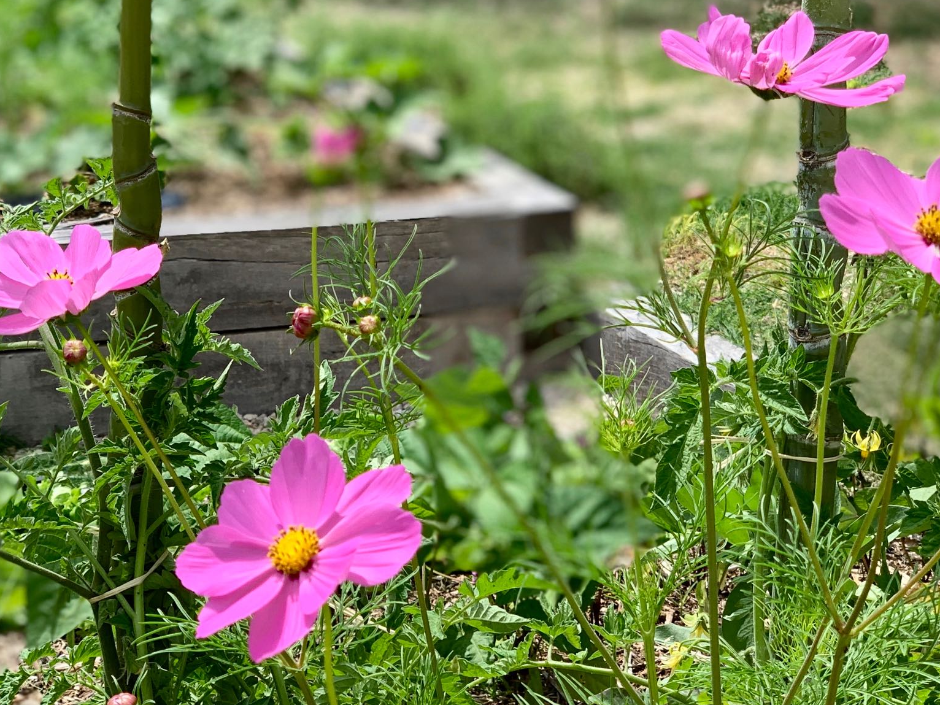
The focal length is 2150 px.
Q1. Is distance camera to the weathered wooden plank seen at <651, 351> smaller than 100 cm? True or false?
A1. False

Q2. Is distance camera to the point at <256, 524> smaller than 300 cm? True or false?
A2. True

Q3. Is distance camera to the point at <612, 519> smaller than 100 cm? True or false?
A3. False

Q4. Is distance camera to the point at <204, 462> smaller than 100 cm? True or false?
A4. False

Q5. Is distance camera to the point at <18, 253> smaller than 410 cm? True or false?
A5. True

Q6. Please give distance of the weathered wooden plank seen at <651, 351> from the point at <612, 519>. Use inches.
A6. 16.6

